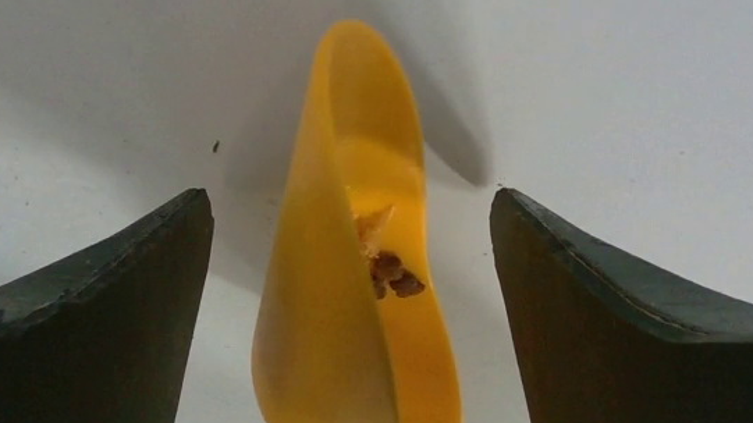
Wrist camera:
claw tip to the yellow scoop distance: 5 cm
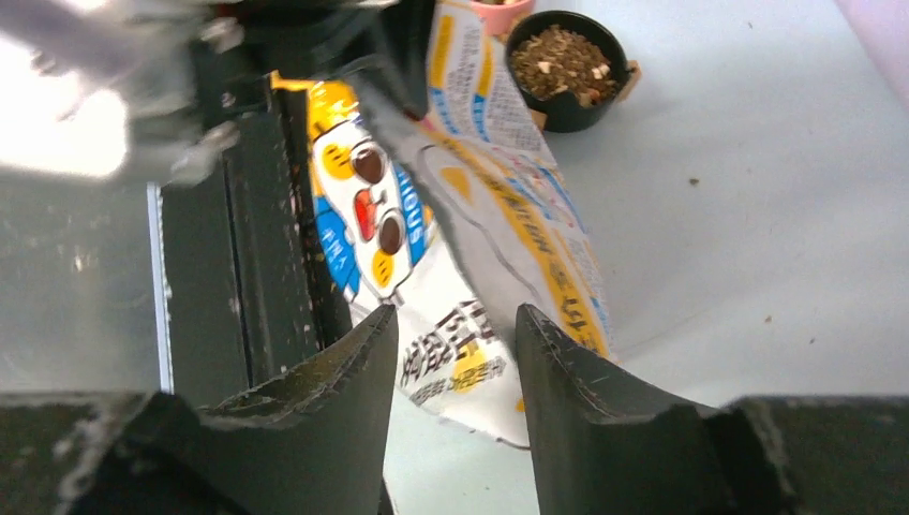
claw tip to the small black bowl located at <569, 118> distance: 36 cm
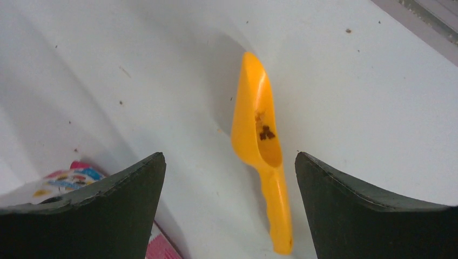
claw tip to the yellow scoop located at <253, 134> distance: 8 cm
